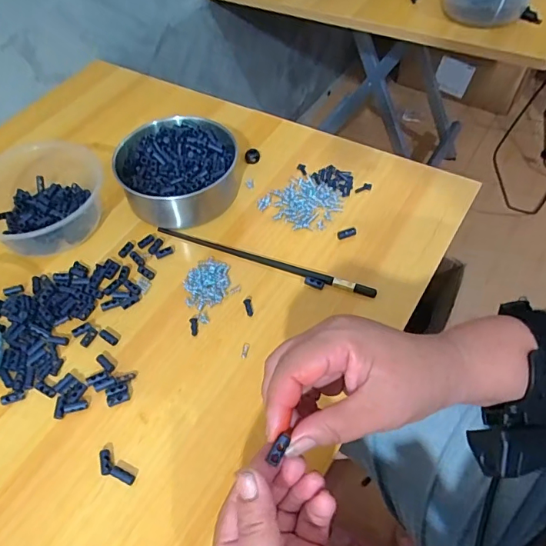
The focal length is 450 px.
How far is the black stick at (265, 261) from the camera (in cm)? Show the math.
Edges: (157, 230), (376, 293)
True size ≈ 22.5 cm
Size in pixels = √((376 - 157)² + (293 - 230)²) = 228 px
Depth = focal length · true size / size in pixels = 450 · 22.5 / 228 = 44.4 cm
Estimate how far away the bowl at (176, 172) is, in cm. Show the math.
Edges: (113, 172), (238, 172)
True size ≈ 13.6 cm
Size in pixels = 238 - 113 = 125 px
Depth = focal length · true size / size in pixels = 450 · 13.6 / 125 = 49.0 cm
